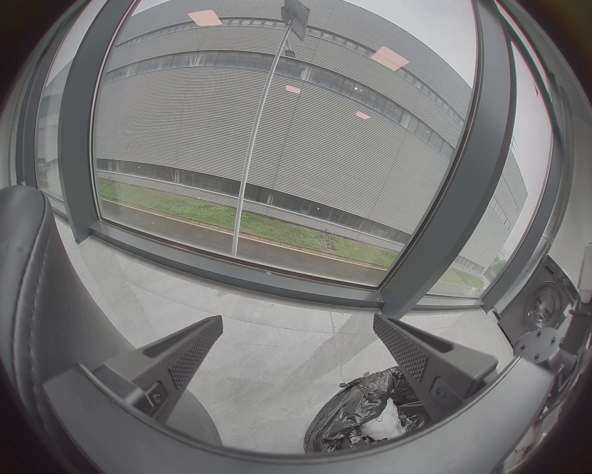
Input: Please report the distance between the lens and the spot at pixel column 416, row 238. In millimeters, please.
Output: About 538 mm.
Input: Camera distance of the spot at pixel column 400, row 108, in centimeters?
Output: About 34.6 cm.
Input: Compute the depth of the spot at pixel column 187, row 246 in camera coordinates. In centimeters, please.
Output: About 52.9 cm.
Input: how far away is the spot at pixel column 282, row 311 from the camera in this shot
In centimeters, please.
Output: About 50.8 cm.
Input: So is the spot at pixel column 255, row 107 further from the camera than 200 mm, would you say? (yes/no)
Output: Yes.
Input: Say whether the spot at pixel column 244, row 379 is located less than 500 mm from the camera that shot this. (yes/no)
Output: Yes.
